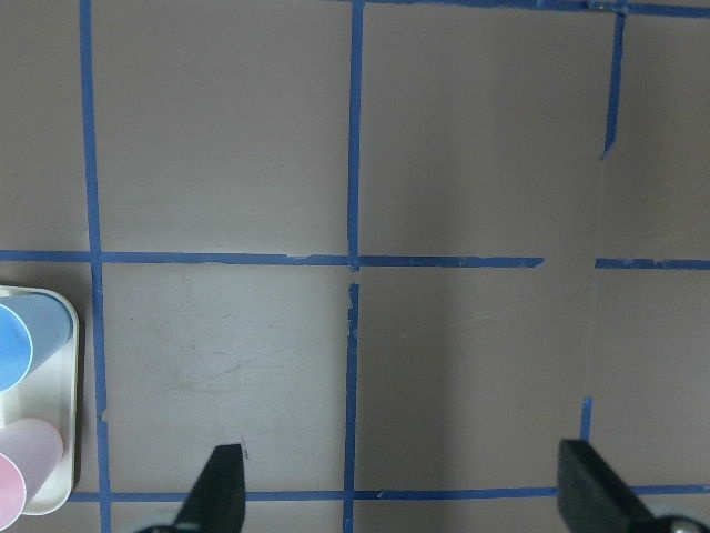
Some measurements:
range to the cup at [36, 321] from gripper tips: 0.376 m
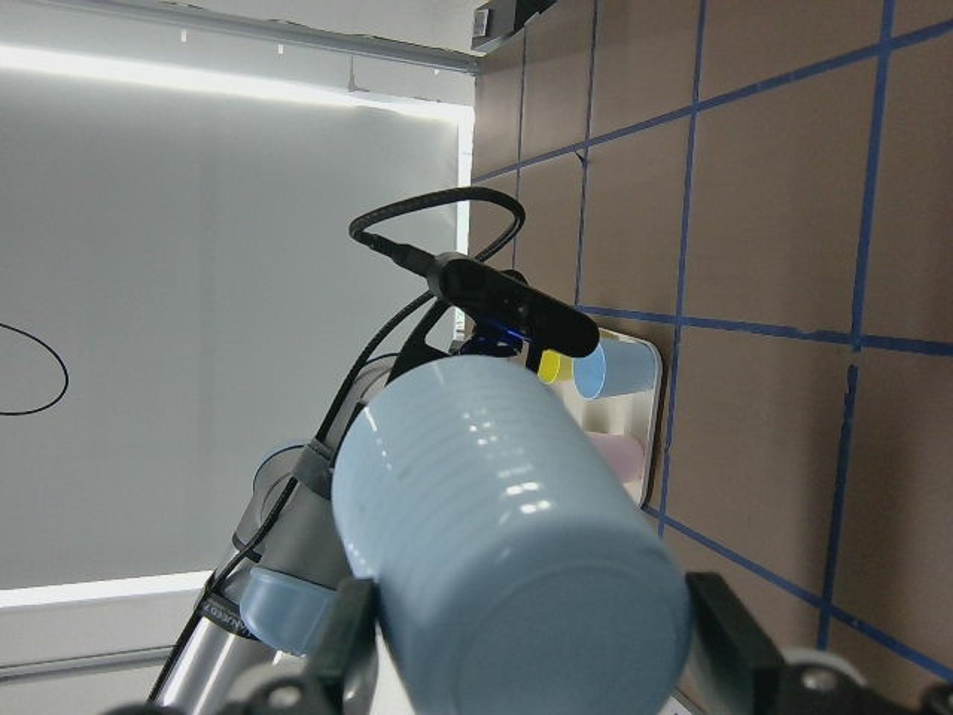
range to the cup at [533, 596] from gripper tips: 0.038 m
